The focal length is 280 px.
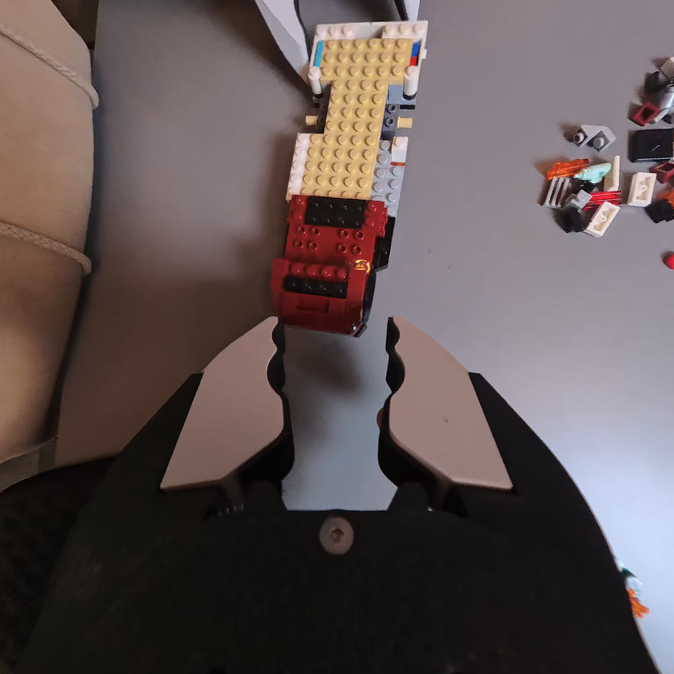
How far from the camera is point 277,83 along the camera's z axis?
19.2cm

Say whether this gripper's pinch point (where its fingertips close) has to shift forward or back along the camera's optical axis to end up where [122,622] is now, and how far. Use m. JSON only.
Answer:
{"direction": "back", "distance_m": 0.104}

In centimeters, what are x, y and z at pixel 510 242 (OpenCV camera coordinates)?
(9.9, -5.4, 16.1)

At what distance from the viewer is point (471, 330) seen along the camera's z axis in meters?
0.162

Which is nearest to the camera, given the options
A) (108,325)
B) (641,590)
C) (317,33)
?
(641,590)

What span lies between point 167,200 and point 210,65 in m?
0.101

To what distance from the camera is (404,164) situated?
174mm

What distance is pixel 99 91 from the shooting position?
218mm

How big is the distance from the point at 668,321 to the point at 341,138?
7.80 inches

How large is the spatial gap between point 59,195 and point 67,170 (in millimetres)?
19

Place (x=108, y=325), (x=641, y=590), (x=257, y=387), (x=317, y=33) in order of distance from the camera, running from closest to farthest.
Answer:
(x=257, y=387) < (x=641, y=590) < (x=317, y=33) < (x=108, y=325)

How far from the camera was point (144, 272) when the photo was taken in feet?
0.664

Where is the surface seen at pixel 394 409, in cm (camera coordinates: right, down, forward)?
(1.6, 2.0, 7.9)

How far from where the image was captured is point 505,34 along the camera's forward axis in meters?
0.167

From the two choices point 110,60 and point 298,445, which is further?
point 110,60

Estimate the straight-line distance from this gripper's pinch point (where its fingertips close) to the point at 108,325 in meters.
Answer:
0.177

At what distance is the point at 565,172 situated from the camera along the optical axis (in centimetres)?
15.4

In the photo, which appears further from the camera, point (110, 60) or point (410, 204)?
point (110, 60)

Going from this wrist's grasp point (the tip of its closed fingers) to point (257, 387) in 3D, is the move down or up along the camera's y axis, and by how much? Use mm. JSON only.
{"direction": "down", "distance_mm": 24}

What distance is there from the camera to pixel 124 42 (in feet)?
0.710

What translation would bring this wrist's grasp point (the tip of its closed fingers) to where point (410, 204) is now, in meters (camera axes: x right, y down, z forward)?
(0.045, -0.073, 0.028)

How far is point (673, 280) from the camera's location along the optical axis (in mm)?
146

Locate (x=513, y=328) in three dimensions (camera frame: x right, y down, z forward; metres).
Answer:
(0.099, -0.005, 0.158)

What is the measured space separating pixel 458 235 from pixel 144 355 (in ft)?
0.725

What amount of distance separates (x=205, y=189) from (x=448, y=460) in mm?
220

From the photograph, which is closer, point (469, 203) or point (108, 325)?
point (469, 203)

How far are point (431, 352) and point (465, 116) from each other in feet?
0.520
